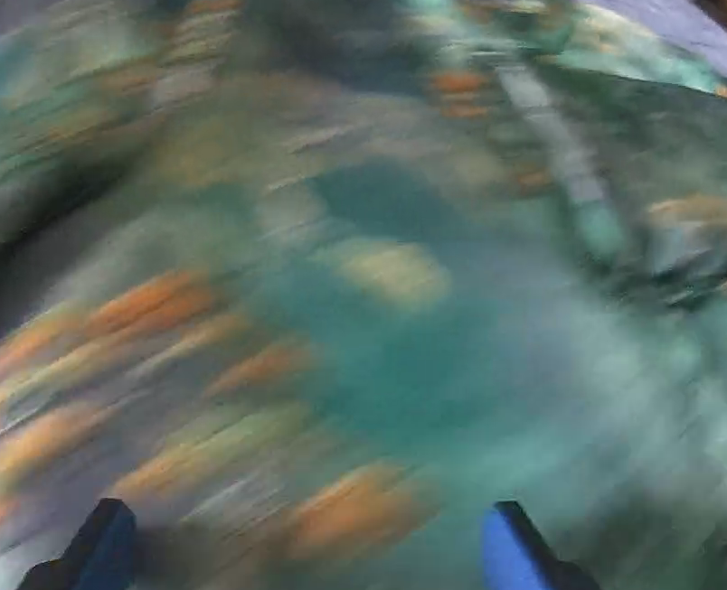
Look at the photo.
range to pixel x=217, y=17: 26.6 cm
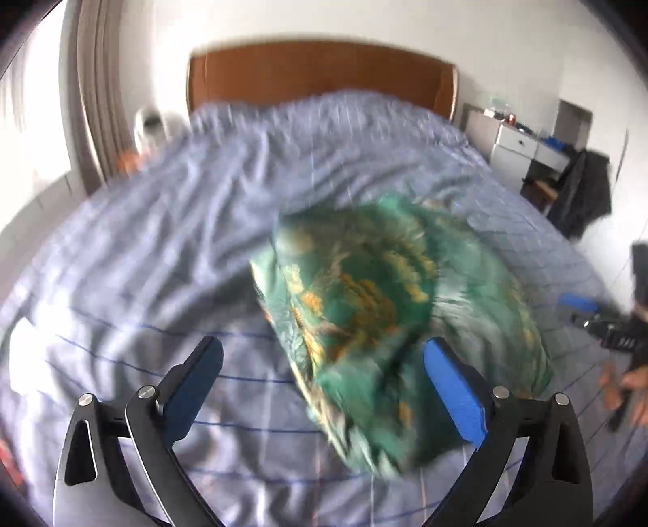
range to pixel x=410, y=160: 76.1 cm
